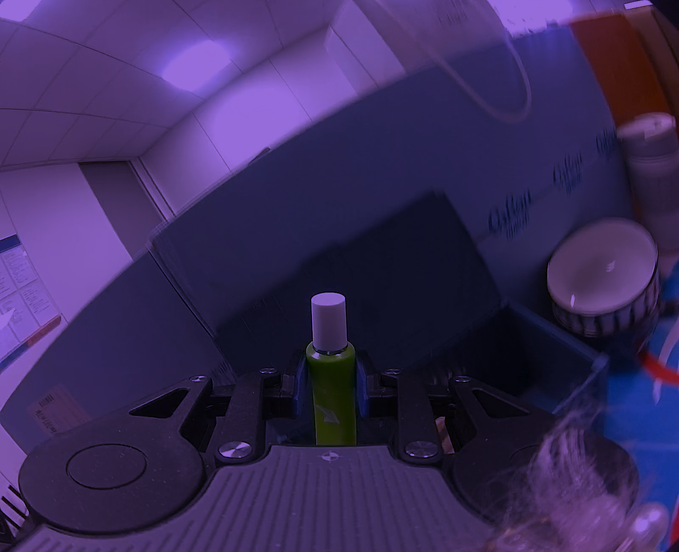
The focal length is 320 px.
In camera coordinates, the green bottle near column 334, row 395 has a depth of 11.5 centimeters.
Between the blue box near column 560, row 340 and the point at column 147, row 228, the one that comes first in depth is the blue box near column 560, row 340.
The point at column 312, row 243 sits 22.0 centimeters from the camera.
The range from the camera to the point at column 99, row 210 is 254.8 centimeters.
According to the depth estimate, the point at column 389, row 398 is 9.1 centimeters from the camera.
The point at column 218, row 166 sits 357.4 centimeters from the camera.
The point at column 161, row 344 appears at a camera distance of 25.8 centimeters.
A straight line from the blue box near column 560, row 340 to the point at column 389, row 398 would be 14.1 centimeters long.
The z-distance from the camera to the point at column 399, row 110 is 19.8 centimeters.
